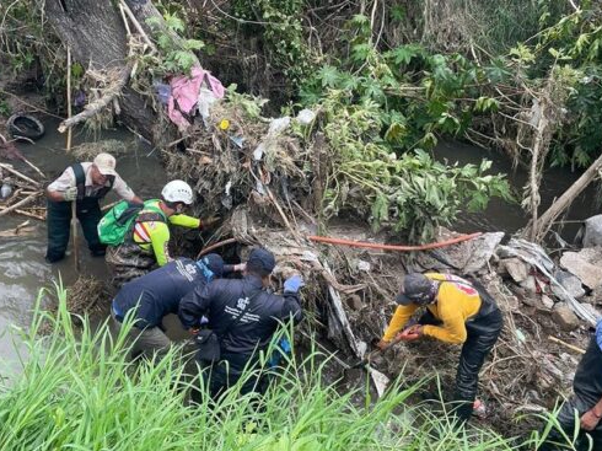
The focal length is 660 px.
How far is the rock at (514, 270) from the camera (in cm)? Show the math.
Edges: (501, 259), (522, 282)
Real span ≈ 32.5 cm
Apparent span = √((522 − 501)² + (282 − 259)²) = 31 px
Distance = focal length × real span / apparent span = 660 × 32.5 / 31 = 691.9 cm
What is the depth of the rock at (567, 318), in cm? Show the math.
Edges: (555, 304), (575, 329)
Real span ≈ 33.2 cm
Apparent span = √((575 − 555)² + (329 − 304)²) = 32 px
Distance = focal length × real span / apparent span = 660 × 33.2 / 32 = 684.8 cm
